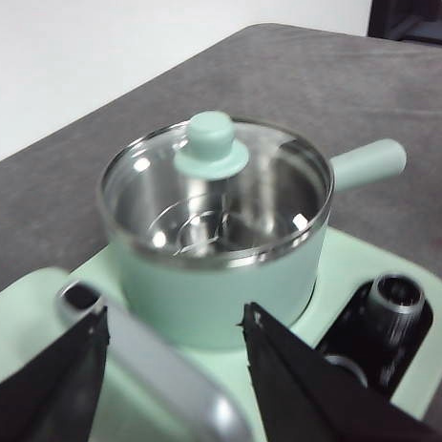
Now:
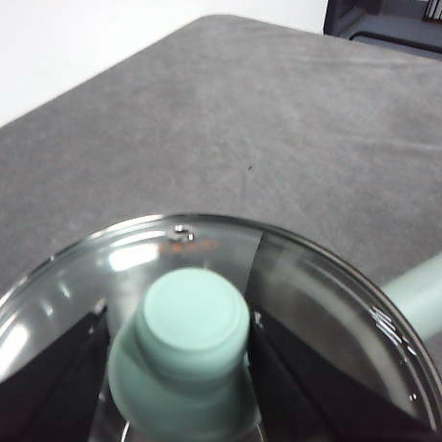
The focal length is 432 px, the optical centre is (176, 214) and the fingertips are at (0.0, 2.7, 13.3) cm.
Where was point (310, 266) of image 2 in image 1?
[291, 146]
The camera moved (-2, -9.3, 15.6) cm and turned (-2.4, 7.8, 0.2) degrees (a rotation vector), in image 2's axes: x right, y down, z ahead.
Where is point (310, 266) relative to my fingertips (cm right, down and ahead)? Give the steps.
In image 1: (291, 146)
Lens distortion: small
Without the rotation = (291, 146) rotated by (2.4, -7.8, -0.2) degrees = (230, 129)
Shift in y = 129 - 266 = -137 px
Pixels from centre = 129 - 214 = -85 px
Depth = (focal length * move down - pixels from centre * move ahead) / shift = (432 * (-9.3) - (-85) * 15.6) / (-137) = (-4017.6 - (-1326)) / (-137) = -2691.6 / (-137) = 19.6 cm
Right of the camera = (x - centre x) * depth / focal length = (310 - 176) * 19.6 / 432 = 6.1 cm
Down from the camera = (y - centre y) * depth / focal length = (266 - 214) * 19.6 / 432 = 2.4 cm
Offset = (right, down, depth) - fingertips = (6.1, 2.4, 19.6) - (0.0, 2.7, 13.3) = (6.1, -0.3, 6.3) cm
Would closing now pinch that exact spot? no
